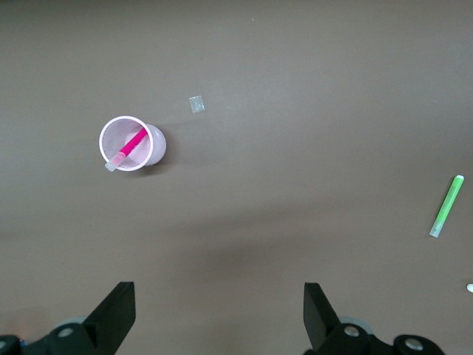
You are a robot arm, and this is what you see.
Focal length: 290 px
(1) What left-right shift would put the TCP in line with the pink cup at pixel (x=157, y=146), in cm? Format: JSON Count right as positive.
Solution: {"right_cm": -13.3}
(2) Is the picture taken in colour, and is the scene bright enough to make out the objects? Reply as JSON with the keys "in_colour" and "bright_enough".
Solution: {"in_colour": true, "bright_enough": true}
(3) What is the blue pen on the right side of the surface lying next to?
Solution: That pen is green, not blue, and lies near a small white object.
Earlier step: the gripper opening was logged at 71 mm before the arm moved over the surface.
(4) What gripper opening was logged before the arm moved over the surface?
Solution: The gripper opening was logged at 71 mm.
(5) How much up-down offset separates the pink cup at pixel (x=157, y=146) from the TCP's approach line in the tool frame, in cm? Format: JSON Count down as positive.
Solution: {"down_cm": -9.3}
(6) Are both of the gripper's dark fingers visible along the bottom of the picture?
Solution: Yes, two dark fingers show at the bottom, one on the left and one on the right.
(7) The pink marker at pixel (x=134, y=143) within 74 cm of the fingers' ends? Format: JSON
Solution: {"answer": true}
